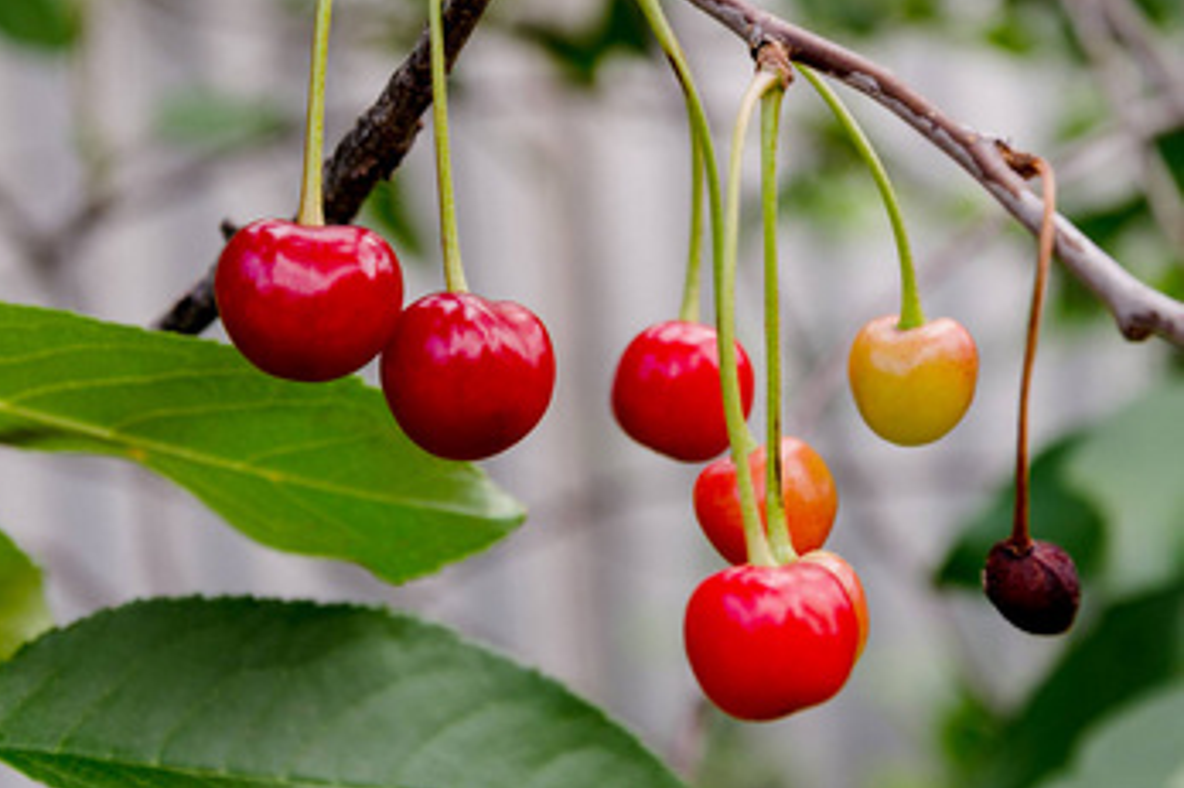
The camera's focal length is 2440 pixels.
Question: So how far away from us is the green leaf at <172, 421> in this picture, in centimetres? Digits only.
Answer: 27

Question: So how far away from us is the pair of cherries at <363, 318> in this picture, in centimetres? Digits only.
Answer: 24

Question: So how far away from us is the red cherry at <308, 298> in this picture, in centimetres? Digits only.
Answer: 24

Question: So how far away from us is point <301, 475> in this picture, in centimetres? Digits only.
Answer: 28

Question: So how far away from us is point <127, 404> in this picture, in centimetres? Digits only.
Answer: 27

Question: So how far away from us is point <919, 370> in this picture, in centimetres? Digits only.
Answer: 25

